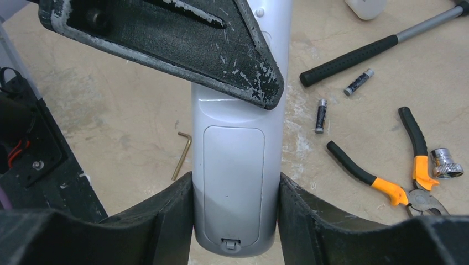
what's the side-to-side gap from the fingers to the silver socket at (448,169)
A) 0.208m to the right
B) 0.208m to the left
A
Along the approach direction, how far must the gripper still advance to reach the silver socket at (448,169)?
A) 0.096m
B) 0.052m
B
How much left-right adjustment before the fingers are lined up with the pliers?
A) 0.180m to the right
B) 0.180m to the left
A
How deep is the pliers relative to the fingertips, in the gripper's pointing direction?
A) 0.063m
B) 0.034m
B
